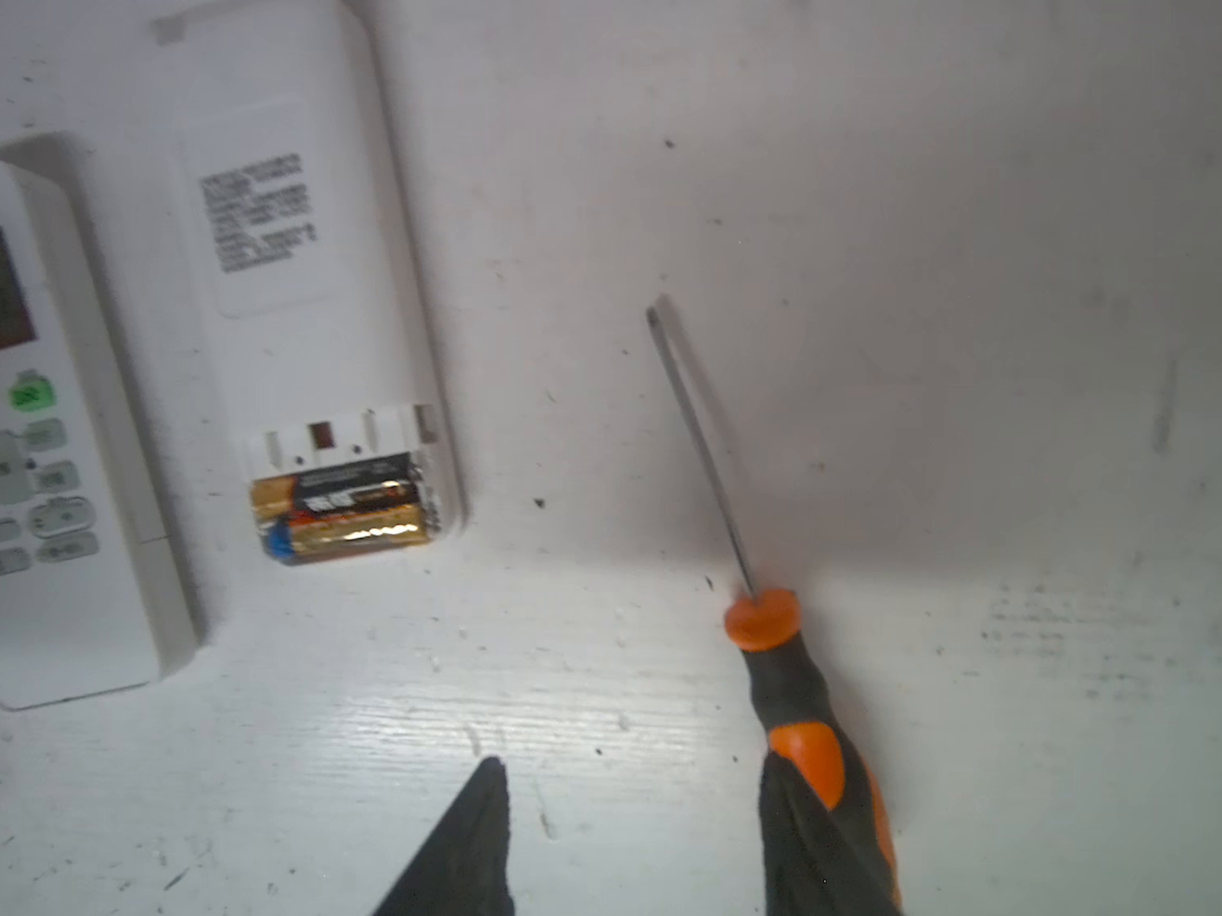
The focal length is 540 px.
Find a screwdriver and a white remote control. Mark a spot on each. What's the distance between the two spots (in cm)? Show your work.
Screwdriver: pixel (808, 738), depth ≈ 12.7 cm
White remote control: pixel (35, 507), depth ≈ 14.1 cm
Offset in the image plane ≈ 20.3 cm
Depth offset = 14.1 − 12.7 = 1.4 cm
Distance = √(offset in the image plane² + depth offset²) = √(20.3² + 1.4²) = 20.3 cm
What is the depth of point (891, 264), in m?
0.132
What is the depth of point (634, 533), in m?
0.145
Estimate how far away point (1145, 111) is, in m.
0.124
